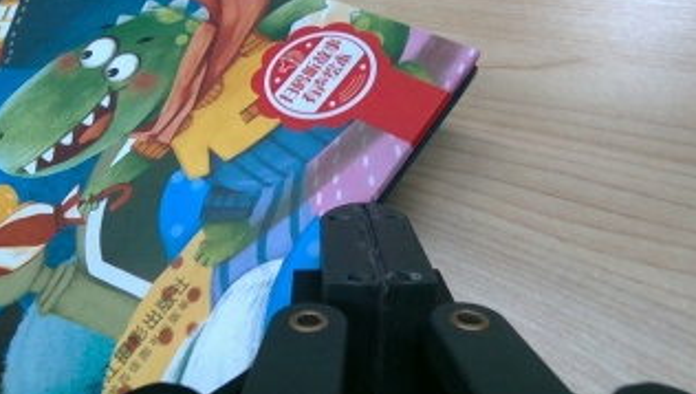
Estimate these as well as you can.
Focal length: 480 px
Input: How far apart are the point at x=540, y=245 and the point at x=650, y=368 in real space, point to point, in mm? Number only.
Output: 36
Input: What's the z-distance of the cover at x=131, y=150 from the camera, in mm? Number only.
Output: 110
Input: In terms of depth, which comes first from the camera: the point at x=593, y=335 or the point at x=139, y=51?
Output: point at x=593, y=335
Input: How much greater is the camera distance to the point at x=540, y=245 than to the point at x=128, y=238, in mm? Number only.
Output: 33
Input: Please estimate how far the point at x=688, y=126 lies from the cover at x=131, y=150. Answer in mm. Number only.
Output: 147
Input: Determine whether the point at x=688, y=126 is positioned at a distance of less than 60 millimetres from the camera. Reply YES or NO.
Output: NO
